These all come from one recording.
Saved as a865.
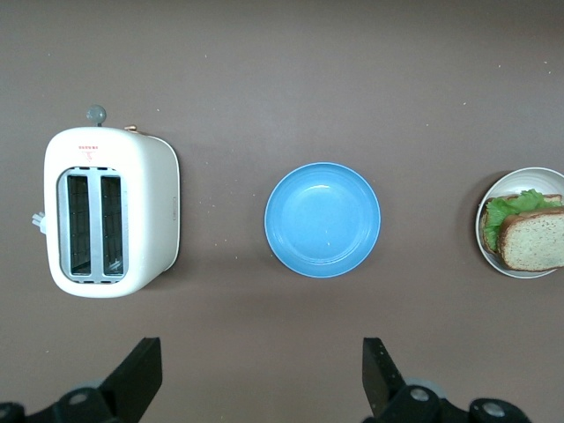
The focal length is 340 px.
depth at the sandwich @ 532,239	55.8cm
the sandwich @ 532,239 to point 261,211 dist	45.5cm
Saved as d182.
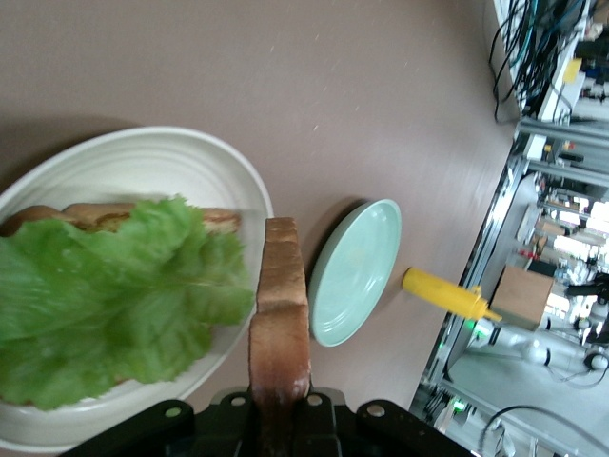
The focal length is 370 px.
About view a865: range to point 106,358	61.9cm
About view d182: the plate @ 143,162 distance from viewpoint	20.5cm
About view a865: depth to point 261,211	60.0cm
